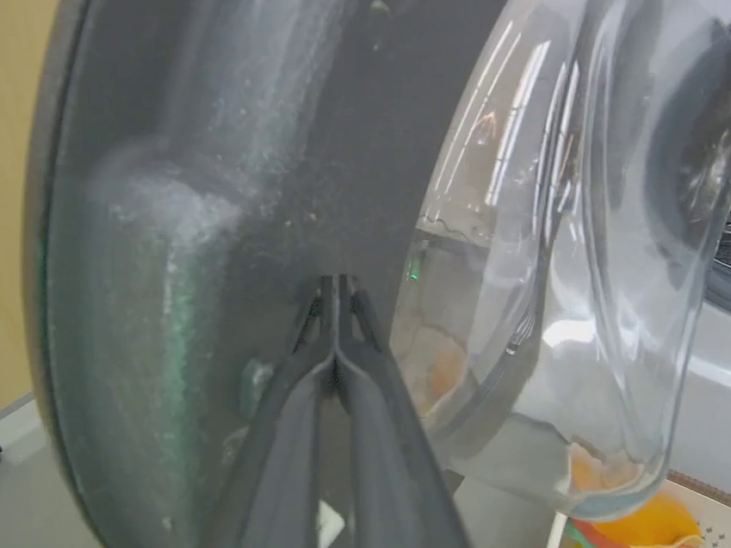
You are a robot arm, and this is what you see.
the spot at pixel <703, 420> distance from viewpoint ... 21 inches.
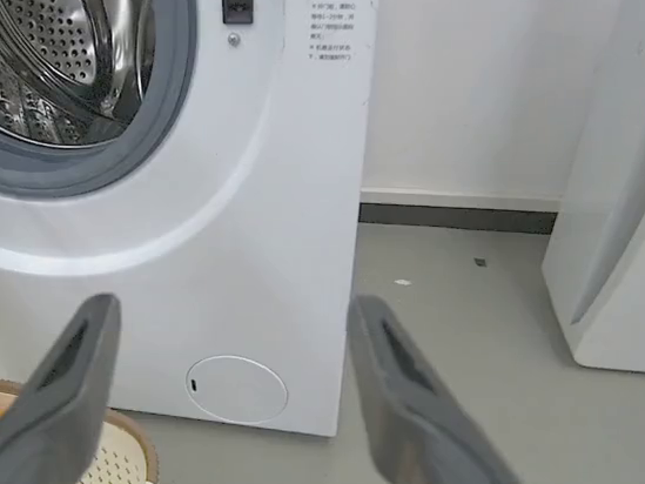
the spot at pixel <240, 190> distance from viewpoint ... 19 inches.
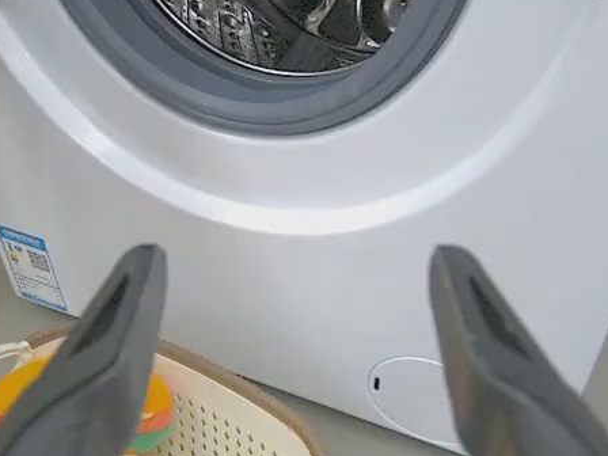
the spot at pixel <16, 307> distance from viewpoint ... 33 inches.
